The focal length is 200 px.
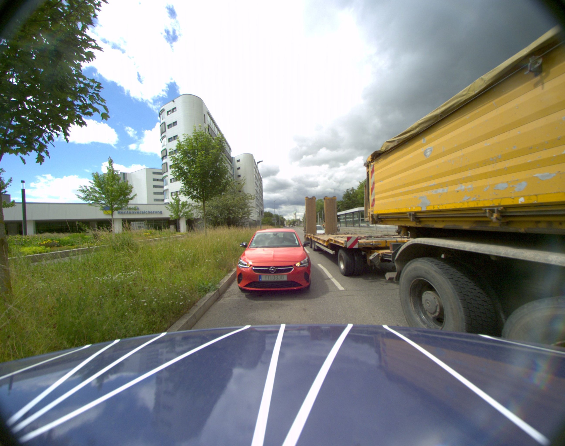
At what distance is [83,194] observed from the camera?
581 inches

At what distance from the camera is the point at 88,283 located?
13.9ft

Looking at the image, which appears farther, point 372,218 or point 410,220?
point 372,218

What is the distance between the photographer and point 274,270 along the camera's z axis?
160 inches

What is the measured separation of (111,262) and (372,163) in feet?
24.6

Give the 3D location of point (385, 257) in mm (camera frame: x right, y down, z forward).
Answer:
(2633, 824, 5137)

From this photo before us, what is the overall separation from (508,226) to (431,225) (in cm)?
81

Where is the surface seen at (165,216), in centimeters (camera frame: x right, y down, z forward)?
(-2163, -167, 3633)

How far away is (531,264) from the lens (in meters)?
1.62

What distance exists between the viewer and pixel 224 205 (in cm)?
1887

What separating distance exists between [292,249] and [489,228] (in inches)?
191

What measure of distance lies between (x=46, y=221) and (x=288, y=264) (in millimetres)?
47336

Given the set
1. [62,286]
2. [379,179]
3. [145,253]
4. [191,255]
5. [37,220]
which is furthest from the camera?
[37,220]

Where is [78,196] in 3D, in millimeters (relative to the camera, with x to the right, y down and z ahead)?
(-15267, -2138, 14772)

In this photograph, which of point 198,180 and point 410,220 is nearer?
point 410,220

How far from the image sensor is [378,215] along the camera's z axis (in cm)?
323

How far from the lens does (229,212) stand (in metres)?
19.4

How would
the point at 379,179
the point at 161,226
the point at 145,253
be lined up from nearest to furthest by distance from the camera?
the point at 379,179
the point at 145,253
the point at 161,226

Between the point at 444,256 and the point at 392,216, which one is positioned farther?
the point at 392,216

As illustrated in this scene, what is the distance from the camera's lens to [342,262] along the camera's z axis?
5.62 m

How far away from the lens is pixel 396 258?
9.67 feet

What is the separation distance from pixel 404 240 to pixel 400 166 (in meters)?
1.04

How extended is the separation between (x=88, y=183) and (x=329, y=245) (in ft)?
62.5
